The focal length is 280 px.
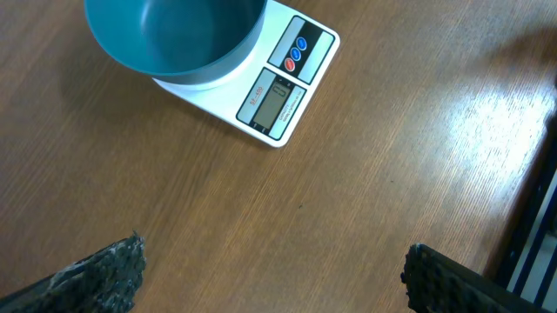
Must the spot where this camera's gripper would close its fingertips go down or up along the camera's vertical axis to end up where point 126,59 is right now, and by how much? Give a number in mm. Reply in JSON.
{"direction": "up", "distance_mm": 123}

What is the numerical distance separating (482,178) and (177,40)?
37.1 cm

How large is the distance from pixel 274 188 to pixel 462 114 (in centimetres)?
23.2

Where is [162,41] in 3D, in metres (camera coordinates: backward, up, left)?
(-0.310, 0.128, 0.129)

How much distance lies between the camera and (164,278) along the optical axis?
0.308 meters

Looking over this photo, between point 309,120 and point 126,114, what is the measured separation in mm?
221

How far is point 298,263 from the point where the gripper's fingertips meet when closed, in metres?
0.225

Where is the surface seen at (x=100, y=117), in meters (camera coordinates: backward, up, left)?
(-0.343, 0.048, 0.218)

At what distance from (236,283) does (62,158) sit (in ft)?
0.840

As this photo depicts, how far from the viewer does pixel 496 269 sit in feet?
0.968

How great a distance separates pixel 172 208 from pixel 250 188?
9.1cm

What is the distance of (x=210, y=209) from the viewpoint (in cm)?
31.8

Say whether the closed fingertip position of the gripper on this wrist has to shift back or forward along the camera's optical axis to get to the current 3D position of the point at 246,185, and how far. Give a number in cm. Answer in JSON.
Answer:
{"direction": "forward", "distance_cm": 22.5}

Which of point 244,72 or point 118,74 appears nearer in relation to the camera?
point 244,72

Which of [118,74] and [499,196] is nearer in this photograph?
[499,196]

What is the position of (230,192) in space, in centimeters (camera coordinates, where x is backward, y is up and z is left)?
(-32.0, -4.0, 5.5)

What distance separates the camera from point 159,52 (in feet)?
1.007

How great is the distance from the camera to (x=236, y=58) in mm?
262

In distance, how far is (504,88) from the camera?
32.5 cm

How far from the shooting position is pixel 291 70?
12.64 inches

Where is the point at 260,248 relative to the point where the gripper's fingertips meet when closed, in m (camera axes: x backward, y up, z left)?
(-0.213, -0.066, 0.019)

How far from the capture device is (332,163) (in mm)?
320

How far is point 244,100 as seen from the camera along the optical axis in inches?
12.38

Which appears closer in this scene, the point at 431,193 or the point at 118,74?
the point at 431,193

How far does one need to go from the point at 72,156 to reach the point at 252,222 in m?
0.232
